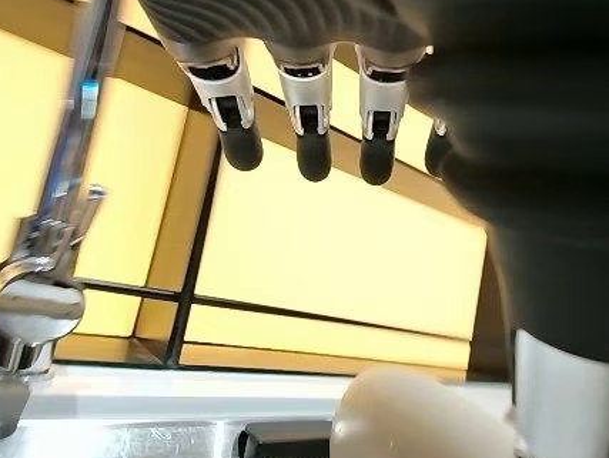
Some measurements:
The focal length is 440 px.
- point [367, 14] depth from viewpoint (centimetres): 7.8
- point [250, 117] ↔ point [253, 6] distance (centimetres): 8.3
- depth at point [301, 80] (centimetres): 15.6
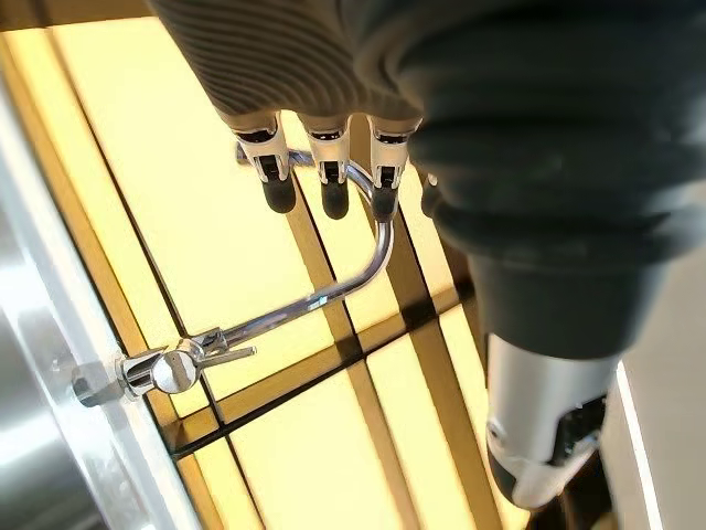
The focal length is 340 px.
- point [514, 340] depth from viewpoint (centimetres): 7.1
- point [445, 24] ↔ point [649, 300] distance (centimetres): 5.8
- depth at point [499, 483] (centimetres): 8.8
